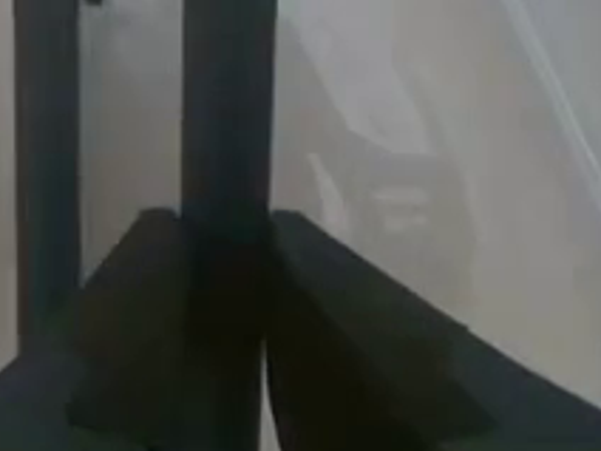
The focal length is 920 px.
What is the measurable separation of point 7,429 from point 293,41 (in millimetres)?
107

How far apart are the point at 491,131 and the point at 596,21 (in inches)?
1.00

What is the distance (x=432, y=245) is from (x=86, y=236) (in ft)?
0.190

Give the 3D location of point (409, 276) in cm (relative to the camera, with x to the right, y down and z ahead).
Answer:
(1.7, 0.8, 16.3)

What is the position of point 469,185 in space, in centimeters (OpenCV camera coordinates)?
(2.7, -0.7, 16.3)

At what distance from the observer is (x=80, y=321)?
0.075 metres

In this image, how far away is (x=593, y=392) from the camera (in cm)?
17.1

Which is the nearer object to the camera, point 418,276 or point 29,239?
point 29,239

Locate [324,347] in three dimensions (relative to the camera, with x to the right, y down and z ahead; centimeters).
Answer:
(0.2, 1.0, 8.2)

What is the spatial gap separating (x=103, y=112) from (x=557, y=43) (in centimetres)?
7.7

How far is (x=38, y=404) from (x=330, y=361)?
1.06 inches

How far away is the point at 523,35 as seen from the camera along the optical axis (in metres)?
0.161

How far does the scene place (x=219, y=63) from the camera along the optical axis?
0.295 ft

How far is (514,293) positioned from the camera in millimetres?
166

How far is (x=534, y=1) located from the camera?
0.161 metres

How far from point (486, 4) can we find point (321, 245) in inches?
3.08

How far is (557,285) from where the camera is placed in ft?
0.550

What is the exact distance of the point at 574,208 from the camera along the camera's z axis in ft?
0.546

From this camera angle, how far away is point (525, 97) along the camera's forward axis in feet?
0.533
